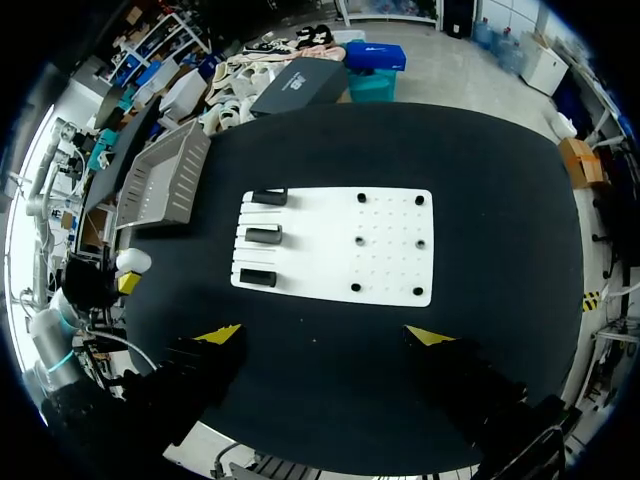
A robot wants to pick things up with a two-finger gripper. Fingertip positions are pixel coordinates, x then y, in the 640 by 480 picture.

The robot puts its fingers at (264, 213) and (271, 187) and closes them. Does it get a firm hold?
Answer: Yes

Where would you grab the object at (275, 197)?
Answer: [[272, 213], [276, 188]]

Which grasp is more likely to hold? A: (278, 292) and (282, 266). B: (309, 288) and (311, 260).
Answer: A

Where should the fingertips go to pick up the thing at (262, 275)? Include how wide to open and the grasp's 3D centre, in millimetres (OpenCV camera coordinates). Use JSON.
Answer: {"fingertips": [[263, 291], [266, 263]], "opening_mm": 42, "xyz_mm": [-86, 39, 296]}

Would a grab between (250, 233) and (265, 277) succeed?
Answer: No

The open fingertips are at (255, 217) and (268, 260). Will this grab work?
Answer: Yes

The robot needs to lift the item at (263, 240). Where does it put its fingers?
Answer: [[268, 251], [271, 224]]

